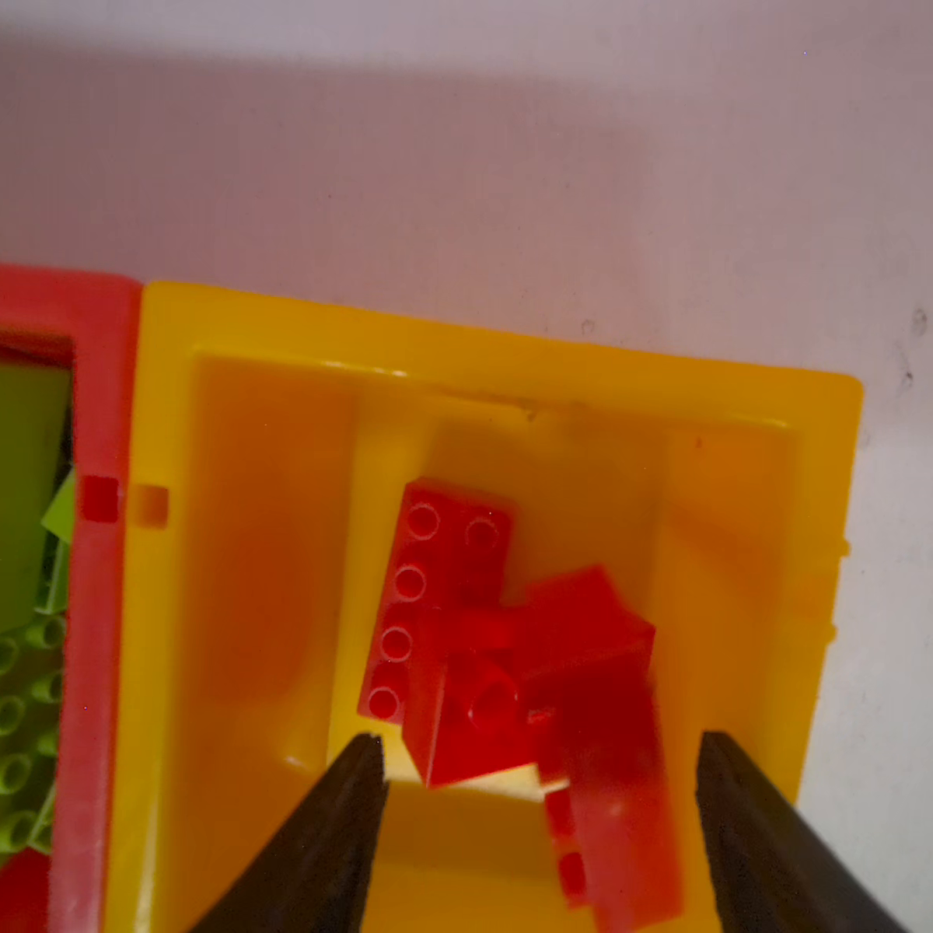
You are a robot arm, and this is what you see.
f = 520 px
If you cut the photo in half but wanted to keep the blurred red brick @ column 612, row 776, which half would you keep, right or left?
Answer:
Right.
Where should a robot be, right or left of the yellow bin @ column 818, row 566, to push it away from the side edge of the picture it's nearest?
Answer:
Right.
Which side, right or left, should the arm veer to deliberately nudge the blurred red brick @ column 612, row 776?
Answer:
Right.
